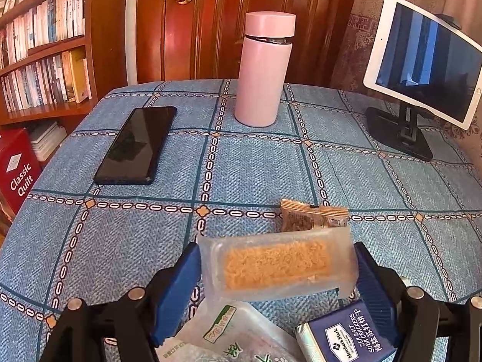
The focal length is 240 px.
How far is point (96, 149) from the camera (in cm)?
24.4
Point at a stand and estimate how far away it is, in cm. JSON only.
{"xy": [408, 133], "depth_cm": 37.2}
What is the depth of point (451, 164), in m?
0.379
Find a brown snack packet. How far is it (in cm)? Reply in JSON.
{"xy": [311, 219], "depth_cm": 20.3}
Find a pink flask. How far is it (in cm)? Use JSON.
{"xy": [263, 67], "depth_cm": 27.2}
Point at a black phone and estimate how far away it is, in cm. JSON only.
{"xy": [137, 144], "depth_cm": 25.6}
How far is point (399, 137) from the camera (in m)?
0.369
